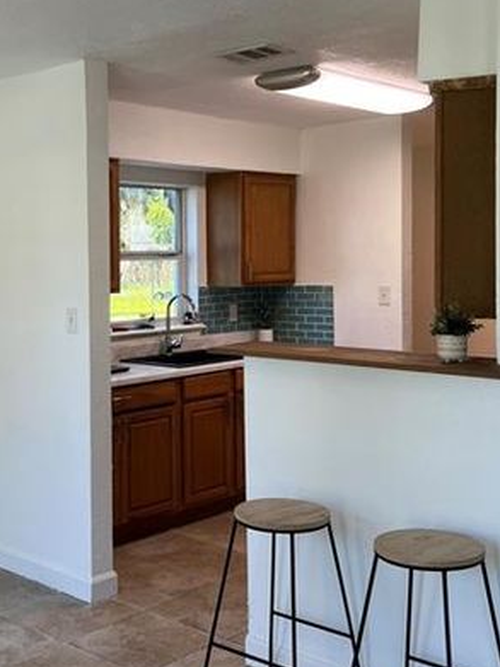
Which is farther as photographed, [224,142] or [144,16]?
[224,142]

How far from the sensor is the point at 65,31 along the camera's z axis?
322cm

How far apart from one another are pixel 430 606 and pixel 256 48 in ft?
7.29

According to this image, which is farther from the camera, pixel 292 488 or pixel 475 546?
pixel 292 488

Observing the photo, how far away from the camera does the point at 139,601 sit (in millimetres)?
3905

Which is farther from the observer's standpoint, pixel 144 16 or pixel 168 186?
pixel 168 186

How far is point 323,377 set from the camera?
306 cm

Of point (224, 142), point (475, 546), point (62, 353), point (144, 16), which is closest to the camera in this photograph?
point (475, 546)

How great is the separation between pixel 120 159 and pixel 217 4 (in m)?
1.94

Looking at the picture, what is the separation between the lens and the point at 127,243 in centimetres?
546

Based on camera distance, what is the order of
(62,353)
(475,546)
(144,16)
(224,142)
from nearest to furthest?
(475,546) → (144,16) → (62,353) → (224,142)

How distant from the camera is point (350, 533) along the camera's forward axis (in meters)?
3.04

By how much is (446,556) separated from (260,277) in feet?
11.1

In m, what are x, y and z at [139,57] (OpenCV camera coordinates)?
(-0.47, -1.17, 3.66)

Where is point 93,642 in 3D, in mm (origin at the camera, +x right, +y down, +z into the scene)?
(-616, 1204, 3477)

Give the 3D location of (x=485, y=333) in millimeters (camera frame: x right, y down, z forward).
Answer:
(1743, -6, 6750)

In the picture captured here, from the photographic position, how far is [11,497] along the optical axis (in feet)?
13.9

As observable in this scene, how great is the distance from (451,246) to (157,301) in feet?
9.81

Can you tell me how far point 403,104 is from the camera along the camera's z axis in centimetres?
455

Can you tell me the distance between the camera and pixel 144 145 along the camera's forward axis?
4868 mm

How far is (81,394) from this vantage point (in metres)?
3.81

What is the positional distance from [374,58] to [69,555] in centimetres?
258

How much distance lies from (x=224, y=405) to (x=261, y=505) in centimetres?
220
